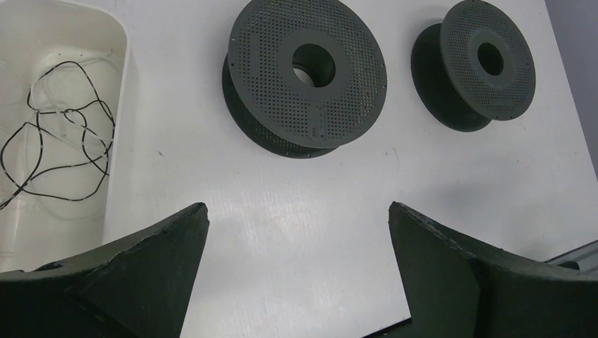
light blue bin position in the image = light blue bin not found
